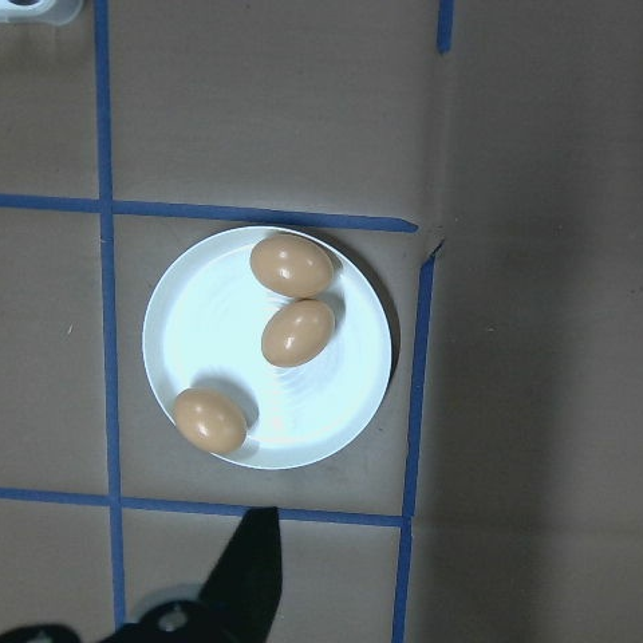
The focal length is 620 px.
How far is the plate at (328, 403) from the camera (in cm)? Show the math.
True size ≈ 18.2 cm
Edge pixels: (166, 270), (369, 421)
Size in pixels = √((369 - 166)² + (421 - 270)²) = 253 px
Distance = focal length · true size / size in pixels = 620 · 18.2 / 253 = 44.6 cm
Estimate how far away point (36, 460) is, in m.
0.49
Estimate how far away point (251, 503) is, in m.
0.49
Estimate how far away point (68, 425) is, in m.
0.48
